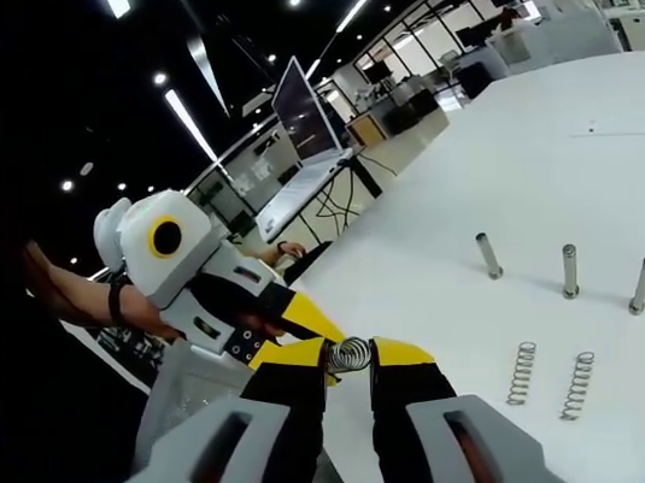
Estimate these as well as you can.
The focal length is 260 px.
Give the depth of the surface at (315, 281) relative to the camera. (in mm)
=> The z-distance from the camera to the surface at (315, 281) is 525 mm.
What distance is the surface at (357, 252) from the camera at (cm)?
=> The surface at (357, 252) has a depth from the camera of 49.6 cm.
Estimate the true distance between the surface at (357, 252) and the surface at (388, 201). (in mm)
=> The distance from the surface at (357, 252) to the surface at (388, 201) is 163 mm.
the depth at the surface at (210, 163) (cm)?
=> Along the camera's viewing axis, the surface at (210, 163) is 516.0 cm out.
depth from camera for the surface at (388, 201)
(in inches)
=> From the lens, the surface at (388, 201) is about 22.7 in away.
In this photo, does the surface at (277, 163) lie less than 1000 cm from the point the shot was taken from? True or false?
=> True.
